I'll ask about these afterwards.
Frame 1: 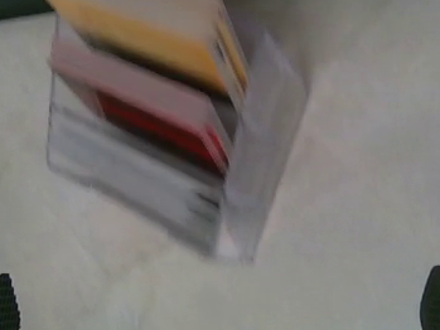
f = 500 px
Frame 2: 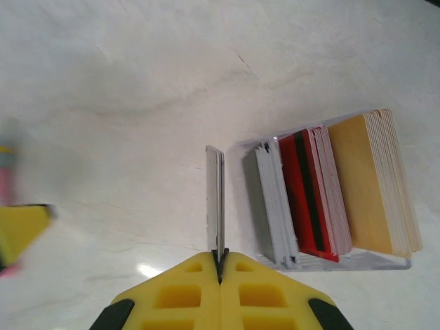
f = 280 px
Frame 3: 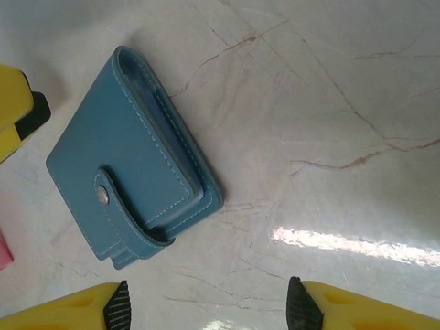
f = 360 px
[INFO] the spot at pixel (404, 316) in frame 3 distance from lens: 2.8in.
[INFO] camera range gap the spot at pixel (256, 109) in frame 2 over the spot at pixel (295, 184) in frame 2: 2.2in.
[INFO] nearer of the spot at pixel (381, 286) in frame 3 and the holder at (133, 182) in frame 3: The spot at pixel (381, 286) in frame 3.
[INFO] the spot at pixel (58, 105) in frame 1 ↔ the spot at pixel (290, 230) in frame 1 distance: 4.9in.
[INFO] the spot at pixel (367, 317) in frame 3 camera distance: 2.8in.
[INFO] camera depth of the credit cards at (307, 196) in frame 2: 7.8in.
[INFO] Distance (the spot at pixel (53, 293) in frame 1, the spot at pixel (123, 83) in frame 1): 7.6in.
